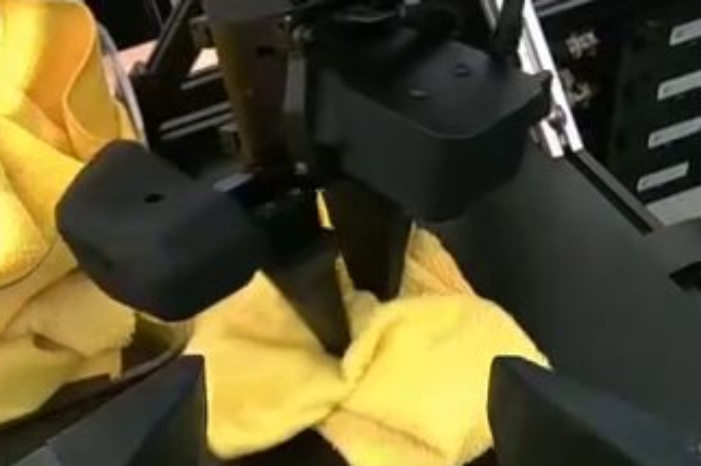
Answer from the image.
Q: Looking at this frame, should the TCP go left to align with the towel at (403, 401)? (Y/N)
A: N
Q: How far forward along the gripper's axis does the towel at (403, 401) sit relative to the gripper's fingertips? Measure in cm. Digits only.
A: 13.2
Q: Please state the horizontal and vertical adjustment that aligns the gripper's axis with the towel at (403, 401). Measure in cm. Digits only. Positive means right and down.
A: [3.2, 7.6]
